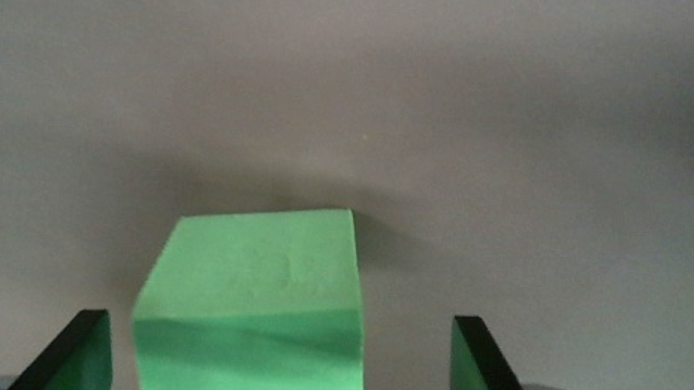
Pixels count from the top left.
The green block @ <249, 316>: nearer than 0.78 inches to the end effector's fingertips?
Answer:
No
